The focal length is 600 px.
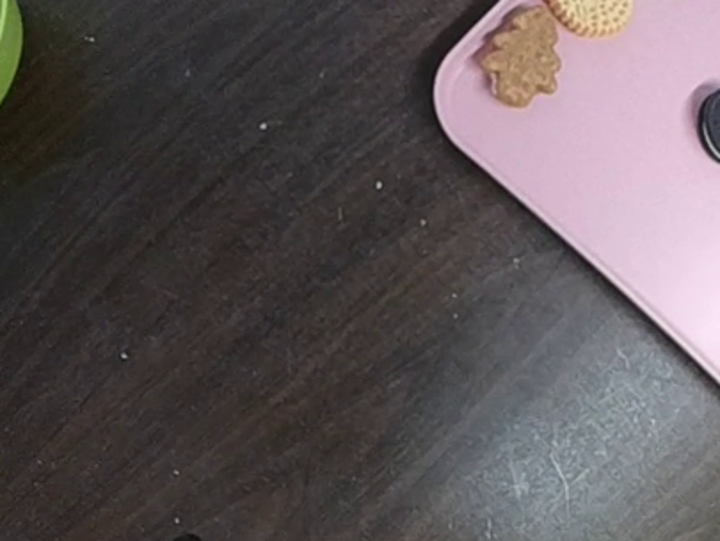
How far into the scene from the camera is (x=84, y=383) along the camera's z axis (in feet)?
0.92

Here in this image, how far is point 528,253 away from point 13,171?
272mm

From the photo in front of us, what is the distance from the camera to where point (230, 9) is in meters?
0.28

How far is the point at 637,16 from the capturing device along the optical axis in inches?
11.21

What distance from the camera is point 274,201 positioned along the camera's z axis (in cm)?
28.3

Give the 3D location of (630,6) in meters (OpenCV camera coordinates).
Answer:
(0.140, -0.143, 0.275)

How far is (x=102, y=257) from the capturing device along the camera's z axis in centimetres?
28.1

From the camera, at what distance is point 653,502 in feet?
0.93

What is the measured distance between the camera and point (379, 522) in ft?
0.92

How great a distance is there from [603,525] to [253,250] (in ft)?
0.76

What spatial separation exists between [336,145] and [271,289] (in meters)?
0.07

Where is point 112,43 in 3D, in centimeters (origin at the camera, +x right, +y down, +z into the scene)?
(-13.3, -11.7, 28.4)

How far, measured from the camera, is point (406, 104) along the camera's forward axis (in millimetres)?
285

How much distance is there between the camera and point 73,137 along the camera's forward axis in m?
0.28

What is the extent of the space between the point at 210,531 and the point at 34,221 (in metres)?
0.18

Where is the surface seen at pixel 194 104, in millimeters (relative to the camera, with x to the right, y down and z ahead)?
(-84, -81, 284)

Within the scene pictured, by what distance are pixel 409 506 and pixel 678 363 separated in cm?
16.1

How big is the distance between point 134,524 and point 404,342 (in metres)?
0.17
